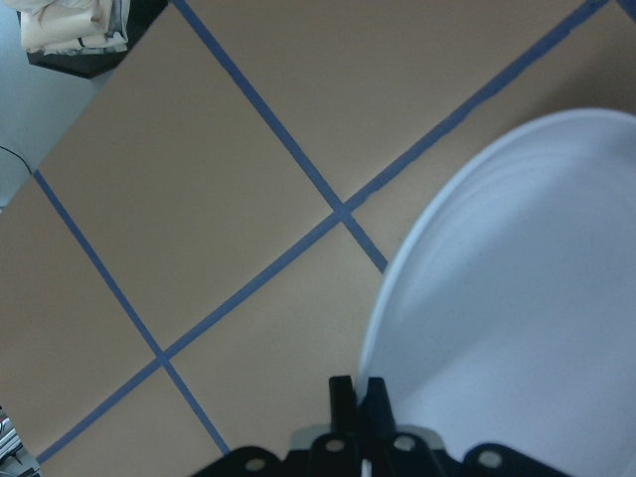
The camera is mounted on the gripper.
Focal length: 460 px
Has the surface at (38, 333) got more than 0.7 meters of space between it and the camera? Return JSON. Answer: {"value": false}
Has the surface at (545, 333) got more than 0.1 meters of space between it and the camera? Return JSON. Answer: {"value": true}
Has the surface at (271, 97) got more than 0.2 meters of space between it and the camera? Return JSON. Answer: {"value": true}
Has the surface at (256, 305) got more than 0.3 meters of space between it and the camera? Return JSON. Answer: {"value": true}
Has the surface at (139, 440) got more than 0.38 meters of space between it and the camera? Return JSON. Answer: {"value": true}
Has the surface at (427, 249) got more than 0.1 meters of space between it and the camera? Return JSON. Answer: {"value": true}
